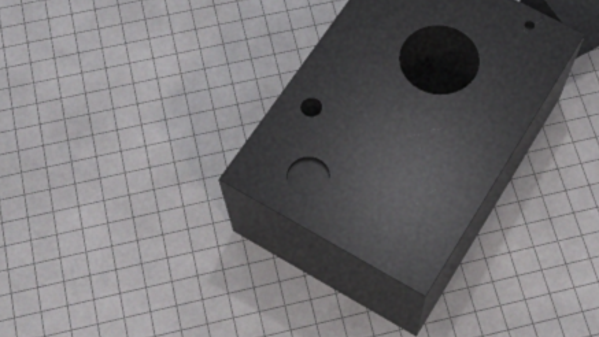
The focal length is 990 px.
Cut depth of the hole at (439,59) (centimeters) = 5.4
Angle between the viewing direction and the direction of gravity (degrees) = 26
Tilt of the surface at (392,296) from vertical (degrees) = 0
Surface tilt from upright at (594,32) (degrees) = 0
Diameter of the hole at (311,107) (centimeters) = 1.2
